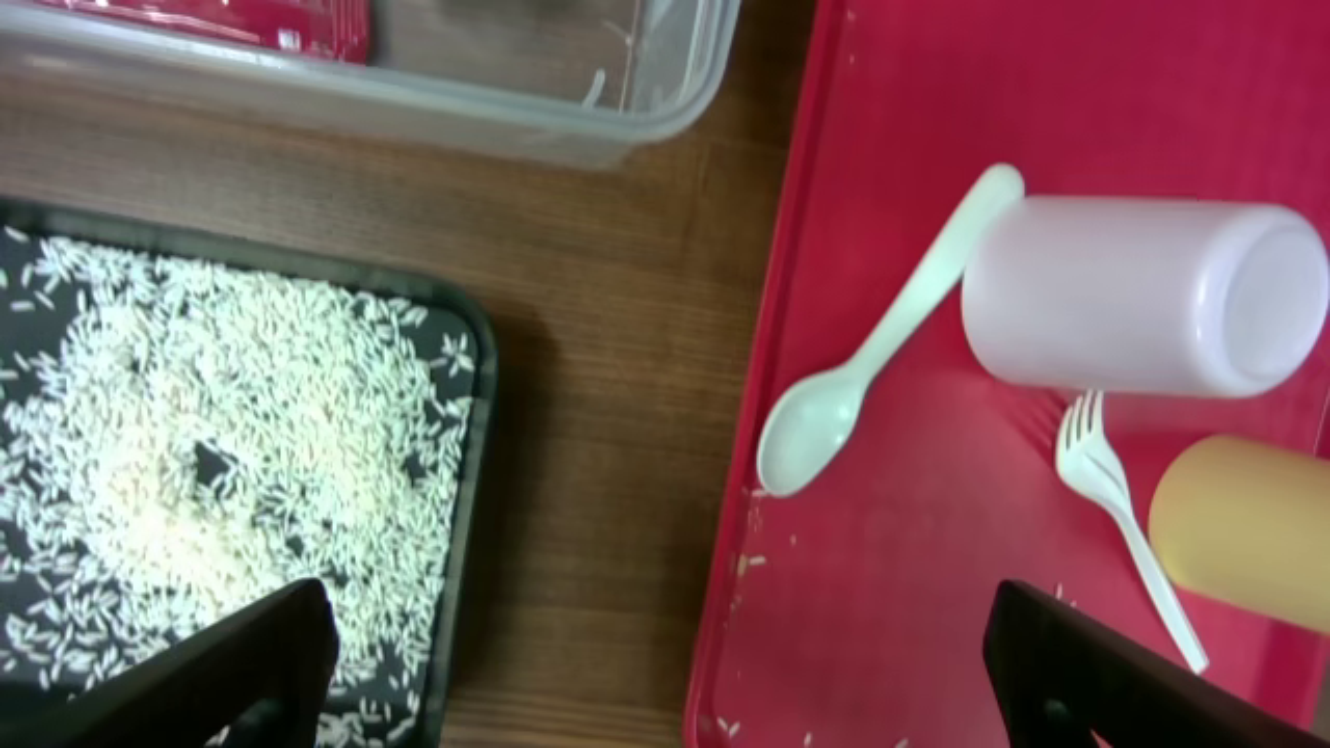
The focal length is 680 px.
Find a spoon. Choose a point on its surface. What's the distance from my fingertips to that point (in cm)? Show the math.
Where the fingertips would meet: at (660, 615), depth ≈ 9.5 cm
Spoon: at (815, 414), depth ≈ 26.0 cm
Forward = object depth - fingertip depth = 26.0 - 9.5 = 16.5 cm
Right of the fingertips ≈ 5.8 cm
Down from the fingertips ≈ -1.9 cm
Total distance = √(forward² + right² + down²) = √(16.5² + 5.8² + (-1.9)²) = 17.6 cm
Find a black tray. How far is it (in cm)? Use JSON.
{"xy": [38, 219], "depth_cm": 21.0}
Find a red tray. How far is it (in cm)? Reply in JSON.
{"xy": [1137, 96], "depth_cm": 28.1}
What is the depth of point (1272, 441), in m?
0.31
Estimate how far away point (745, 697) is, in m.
0.27
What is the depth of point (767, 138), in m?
0.26
